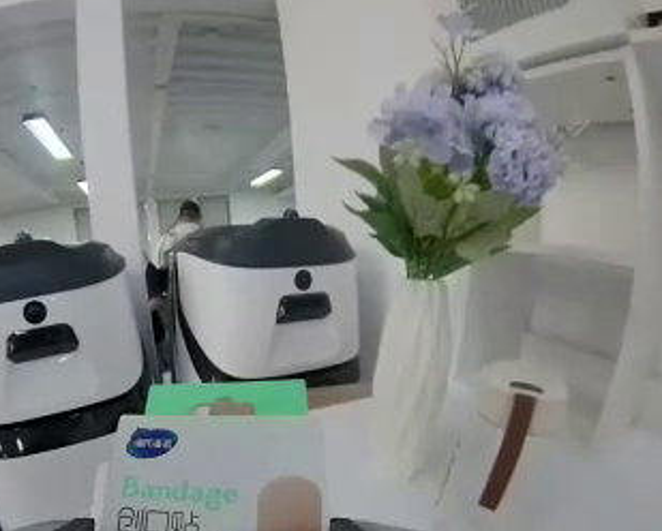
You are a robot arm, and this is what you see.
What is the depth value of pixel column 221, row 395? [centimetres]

9.9 centimetres

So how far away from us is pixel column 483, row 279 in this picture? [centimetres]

59.1 centimetres

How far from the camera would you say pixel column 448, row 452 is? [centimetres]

36.9 centimetres

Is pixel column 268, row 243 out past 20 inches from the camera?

Yes

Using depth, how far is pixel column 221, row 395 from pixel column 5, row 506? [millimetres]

963 millimetres

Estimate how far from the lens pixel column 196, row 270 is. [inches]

31.7 inches

